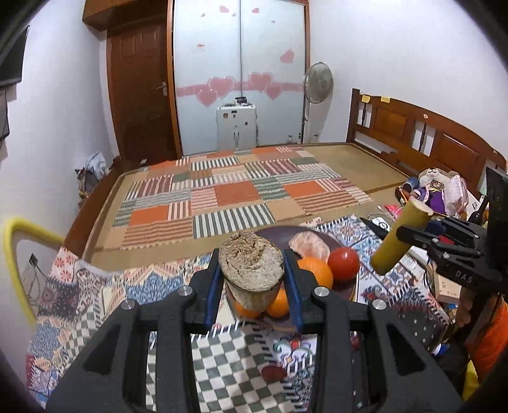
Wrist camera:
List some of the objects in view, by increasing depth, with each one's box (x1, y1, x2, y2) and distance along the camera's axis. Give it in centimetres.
orange fruit: [234, 300, 261, 319], 20.0 cm
orange fruit: [266, 288, 289, 318], 20.6 cm
orange fruit: [297, 257, 334, 289], 21.7 cm
red tomato: [327, 247, 360, 281], 23.2 cm
dark brown plate: [226, 226, 356, 331], 33.8 cm
striped patchwork mat: [104, 146, 371, 250], 83.7 cm
white cabinet: [173, 0, 305, 155], 151.0 cm
brown wooden door: [108, 19, 177, 164], 184.2 cm

